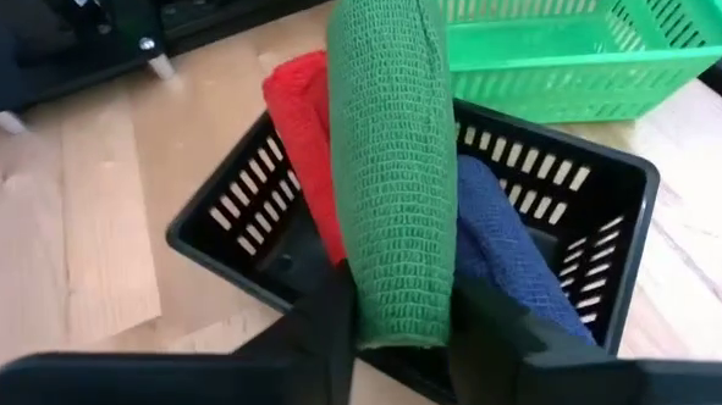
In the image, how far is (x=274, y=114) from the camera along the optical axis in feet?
0.537

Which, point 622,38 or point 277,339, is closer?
point 277,339

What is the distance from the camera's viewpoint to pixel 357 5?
10.2 cm

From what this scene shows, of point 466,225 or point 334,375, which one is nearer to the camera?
point 334,375

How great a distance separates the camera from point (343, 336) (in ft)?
0.231

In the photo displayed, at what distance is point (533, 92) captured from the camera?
197 mm

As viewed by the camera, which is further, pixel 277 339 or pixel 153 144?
pixel 153 144

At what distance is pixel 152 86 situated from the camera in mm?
275

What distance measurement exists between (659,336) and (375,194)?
157mm

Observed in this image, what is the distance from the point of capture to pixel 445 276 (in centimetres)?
8.6

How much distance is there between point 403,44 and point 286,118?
76 millimetres

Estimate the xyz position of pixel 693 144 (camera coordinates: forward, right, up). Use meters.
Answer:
(0.215, 0.180, 0.031)

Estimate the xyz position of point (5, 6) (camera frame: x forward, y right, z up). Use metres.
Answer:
(0.228, -0.208, 0.115)

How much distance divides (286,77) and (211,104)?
125 mm

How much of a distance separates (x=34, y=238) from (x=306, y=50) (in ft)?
0.668

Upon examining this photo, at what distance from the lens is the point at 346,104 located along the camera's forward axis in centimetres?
9.8

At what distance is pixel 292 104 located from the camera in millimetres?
159

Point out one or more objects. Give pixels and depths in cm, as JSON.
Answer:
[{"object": "black basket", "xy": [225, 216], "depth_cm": 17.6}, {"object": "green cylinder", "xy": [391, 167], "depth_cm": 8.9}]
